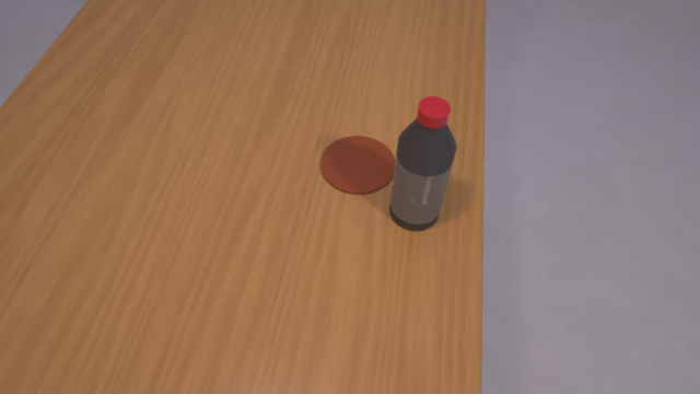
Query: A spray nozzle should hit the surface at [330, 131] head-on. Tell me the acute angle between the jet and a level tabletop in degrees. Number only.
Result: 90
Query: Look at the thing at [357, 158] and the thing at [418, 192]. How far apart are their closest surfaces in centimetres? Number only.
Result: 1.9
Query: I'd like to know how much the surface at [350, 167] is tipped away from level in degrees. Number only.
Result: 0
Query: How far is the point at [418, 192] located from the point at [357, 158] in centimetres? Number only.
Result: 14.0
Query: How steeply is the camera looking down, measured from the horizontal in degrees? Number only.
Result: 52
